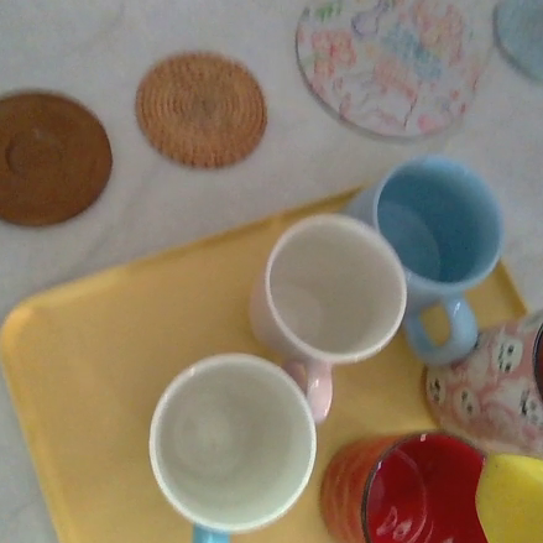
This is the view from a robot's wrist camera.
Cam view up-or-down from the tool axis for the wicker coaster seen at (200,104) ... Up
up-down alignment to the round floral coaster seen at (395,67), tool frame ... Up: 7 cm
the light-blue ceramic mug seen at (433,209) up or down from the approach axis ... Down
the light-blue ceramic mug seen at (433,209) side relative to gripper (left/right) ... Right
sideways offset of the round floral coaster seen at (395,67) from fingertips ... Right: 15 cm
